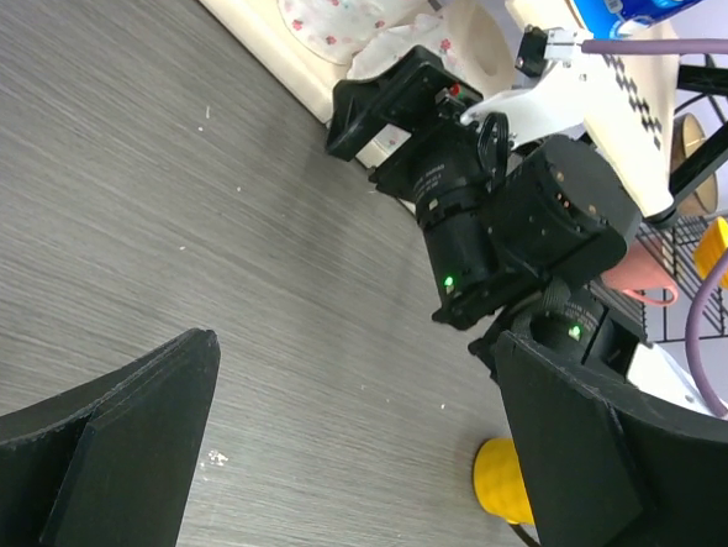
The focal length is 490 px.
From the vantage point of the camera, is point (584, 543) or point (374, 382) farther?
point (374, 382)

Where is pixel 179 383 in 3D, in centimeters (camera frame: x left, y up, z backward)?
(4.5, -2.7, -11.7)

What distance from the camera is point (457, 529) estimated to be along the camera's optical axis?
49.7 centimetres

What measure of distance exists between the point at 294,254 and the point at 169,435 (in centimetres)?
32.2

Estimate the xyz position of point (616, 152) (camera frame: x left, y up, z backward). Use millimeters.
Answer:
(-195, 93, -371)

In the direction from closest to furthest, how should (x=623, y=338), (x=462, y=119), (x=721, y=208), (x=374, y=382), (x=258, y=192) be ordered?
(x=623, y=338) → (x=462, y=119) → (x=258, y=192) → (x=374, y=382) → (x=721, y=208)

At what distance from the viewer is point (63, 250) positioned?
12.36 inches

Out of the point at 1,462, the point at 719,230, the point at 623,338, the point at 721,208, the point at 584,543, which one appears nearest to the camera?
the point at 1,462

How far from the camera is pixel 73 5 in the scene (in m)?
0.346

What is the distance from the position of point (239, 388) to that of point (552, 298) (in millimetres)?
239

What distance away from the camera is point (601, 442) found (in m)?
0.084

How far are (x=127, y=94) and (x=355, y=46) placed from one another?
203 mm

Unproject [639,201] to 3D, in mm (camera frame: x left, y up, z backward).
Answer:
(-233, 60, -405)

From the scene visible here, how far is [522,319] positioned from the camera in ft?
0.898

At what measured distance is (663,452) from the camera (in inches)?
2.64

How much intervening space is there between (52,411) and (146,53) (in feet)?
1.207

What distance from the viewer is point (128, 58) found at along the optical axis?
36.5cm

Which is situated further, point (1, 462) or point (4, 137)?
point (4, 137)

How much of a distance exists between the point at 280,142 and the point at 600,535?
41.0 centimetres

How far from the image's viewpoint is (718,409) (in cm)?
26.7

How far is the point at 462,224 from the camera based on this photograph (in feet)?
0.971

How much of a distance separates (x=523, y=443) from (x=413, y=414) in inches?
14.75
